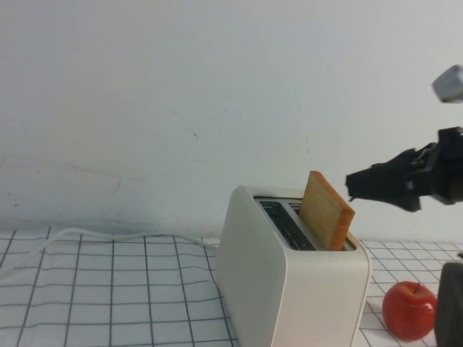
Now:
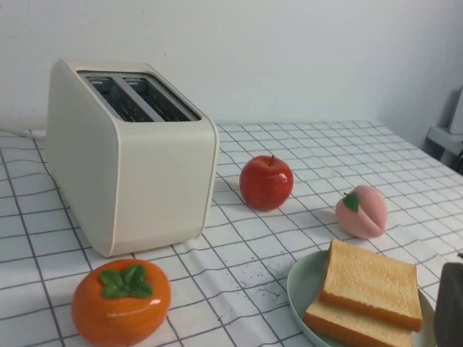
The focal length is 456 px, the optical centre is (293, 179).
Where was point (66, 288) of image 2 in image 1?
out of view
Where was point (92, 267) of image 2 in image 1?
out of view
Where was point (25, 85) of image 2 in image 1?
[202, 200]
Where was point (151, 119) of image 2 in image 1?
[312, 245]
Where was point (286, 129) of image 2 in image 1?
[427, 249]
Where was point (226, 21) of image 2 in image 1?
[375, 147]
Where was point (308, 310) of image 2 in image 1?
out of view
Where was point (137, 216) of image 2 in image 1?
[292, 338]
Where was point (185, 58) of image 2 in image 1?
[335, 179]
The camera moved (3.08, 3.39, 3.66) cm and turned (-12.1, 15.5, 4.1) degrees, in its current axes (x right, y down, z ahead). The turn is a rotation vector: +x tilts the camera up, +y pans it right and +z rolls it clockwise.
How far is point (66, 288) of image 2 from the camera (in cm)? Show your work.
In image 1: out of view, so can't triangulate
Estimated depth: about 45.7 cm
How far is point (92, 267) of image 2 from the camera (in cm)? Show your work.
In image 1: out of view, so can't triangulate
Estimated depth: about 49.0 cm
